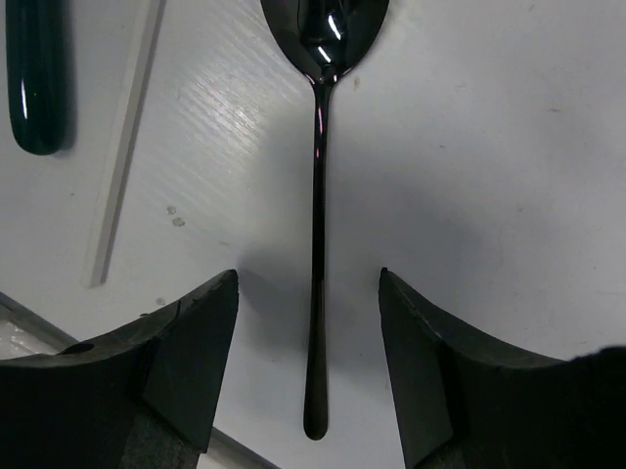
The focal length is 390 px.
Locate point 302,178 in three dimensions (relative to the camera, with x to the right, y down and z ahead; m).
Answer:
(-0.006, -0.020, 0.139)

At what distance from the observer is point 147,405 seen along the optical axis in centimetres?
7.2

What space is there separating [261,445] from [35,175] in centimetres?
15.9

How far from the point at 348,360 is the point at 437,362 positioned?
101mm

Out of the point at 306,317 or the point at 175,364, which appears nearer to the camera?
the point at 175,364

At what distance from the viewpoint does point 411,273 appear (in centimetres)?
14.9

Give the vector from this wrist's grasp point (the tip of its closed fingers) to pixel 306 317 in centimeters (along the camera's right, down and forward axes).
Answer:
(-0.1, 1.7, 1.1)

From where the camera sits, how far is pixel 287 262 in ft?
0.500

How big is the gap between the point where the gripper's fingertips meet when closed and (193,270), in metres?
0.048

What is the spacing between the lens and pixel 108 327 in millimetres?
173

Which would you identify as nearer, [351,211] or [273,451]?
[351,211]

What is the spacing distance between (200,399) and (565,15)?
15.2 cm

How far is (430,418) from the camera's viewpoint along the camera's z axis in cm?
7.6

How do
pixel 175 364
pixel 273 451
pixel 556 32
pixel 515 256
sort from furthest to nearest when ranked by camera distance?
pixel 273 451 > pixel 515 256 > pixel 556 32 > pixel 175 364

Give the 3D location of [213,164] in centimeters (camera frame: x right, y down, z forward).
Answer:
(-3.9, -2.5, 14.0)

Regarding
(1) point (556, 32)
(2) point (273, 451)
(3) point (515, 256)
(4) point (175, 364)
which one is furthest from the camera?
(2) point (273, 451)

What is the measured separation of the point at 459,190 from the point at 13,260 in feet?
0.612

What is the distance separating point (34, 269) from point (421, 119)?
0.560 feet

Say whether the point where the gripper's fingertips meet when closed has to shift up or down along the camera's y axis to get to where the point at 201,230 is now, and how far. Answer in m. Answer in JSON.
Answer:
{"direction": "up", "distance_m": 0.019}

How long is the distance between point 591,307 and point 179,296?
16.6 cm

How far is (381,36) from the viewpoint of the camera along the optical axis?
120 millimetres

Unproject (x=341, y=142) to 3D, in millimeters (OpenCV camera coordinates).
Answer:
(7, -31, 133)

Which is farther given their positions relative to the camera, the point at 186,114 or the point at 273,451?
the point at 273,451

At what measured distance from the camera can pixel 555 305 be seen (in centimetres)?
14.8

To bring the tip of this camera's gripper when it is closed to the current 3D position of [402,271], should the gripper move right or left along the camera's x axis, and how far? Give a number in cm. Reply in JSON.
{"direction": "right", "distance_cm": 3.7}

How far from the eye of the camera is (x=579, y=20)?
0.372ft

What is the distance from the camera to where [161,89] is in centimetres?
13.3
